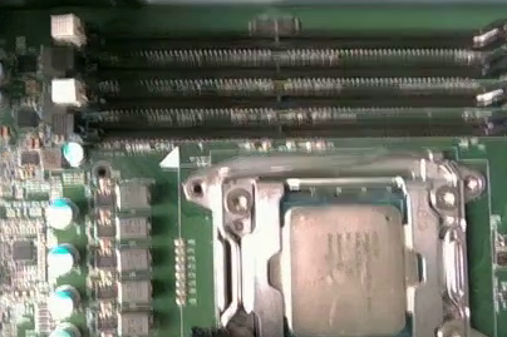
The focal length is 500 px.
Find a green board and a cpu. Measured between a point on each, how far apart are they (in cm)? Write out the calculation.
Green board: at (16, 239), depth ~ 16.8 cm
Cpu: at (348, 266), depth ~ 16.3 cm
Difference across the image ~ 11.1 cm
Depth difference = 16.8 - 16.3 = 0.5 cm
Total distance = sqrt(difference across the image**2 + depth difference**2) = sqrt(11.1**2 + 0.5**2) = 11.1 cm
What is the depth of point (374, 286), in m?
0.163
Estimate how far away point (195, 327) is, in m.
0.164
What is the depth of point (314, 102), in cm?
17.2
